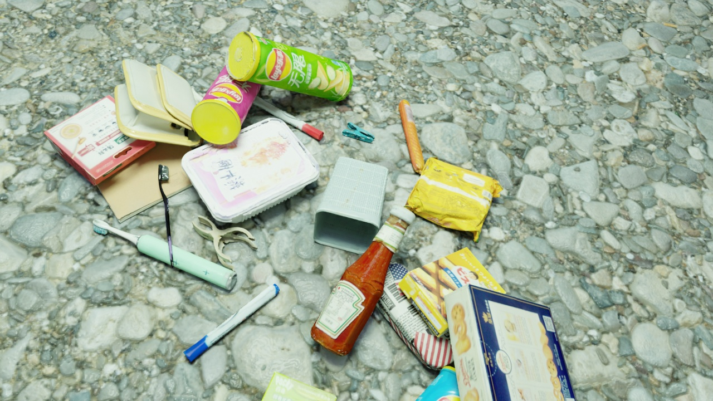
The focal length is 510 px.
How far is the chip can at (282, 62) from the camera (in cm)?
82.3
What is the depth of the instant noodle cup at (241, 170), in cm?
77.3
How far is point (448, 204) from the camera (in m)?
0.78
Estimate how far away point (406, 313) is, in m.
0.67
